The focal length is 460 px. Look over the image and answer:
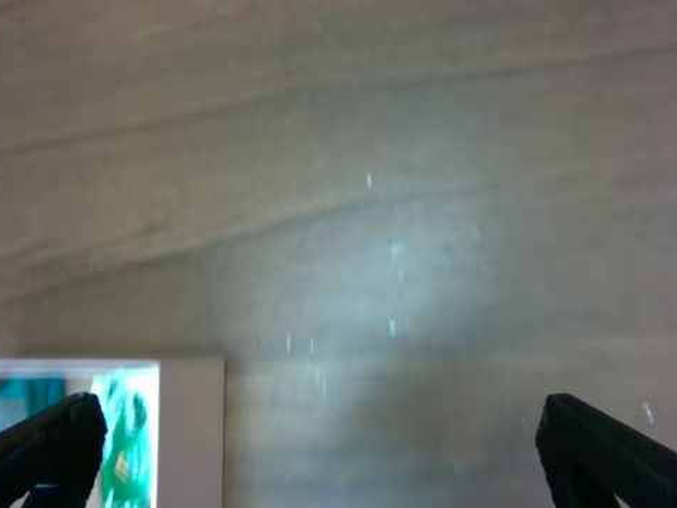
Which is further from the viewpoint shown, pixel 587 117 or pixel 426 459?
pixel 587 117

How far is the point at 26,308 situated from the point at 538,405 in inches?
15.76

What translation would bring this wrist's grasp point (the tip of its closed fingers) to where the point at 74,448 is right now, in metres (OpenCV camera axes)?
(-0.045, 0.002, -0.012)

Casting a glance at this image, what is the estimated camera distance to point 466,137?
1.133 ft

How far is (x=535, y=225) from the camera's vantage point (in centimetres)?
32.9

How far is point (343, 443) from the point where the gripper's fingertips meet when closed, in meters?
0.245

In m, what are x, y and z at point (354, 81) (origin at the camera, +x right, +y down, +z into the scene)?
(0.013, -0.137, 0.364)

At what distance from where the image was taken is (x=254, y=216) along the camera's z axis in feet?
1.165

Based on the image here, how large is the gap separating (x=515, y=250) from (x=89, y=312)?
330 mm

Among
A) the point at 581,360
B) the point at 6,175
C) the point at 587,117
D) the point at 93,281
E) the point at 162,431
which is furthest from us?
the point at 6,175

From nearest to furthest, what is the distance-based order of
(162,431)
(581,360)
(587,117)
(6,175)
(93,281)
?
(162,431), (581,360), (587,117), (93,281), (6,175)

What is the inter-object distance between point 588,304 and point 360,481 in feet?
0.645

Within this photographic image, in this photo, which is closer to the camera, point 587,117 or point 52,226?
point 587,117

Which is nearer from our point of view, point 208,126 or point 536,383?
point 536,383

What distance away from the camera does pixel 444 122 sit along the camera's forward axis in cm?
34.9

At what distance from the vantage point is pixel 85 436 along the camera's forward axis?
0.286 feet

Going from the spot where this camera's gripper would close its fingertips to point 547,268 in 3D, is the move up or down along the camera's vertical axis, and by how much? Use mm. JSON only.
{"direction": "up", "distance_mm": 24}

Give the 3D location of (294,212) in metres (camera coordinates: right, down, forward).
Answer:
(-0.034, -0.032, 0.352)

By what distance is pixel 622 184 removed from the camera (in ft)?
1.070

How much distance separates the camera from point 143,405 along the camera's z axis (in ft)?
1.009

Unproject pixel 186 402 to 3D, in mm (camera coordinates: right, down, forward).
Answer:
(-91, 89, 270)

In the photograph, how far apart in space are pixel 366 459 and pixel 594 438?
0.264 metres

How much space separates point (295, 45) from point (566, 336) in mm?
302

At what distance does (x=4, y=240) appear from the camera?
1.244ft

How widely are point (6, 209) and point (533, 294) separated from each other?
43.6 cm

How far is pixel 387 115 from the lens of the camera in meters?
0.356

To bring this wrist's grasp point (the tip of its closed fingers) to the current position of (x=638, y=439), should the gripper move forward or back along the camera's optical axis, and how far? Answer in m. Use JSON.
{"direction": "back", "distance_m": 0.022}
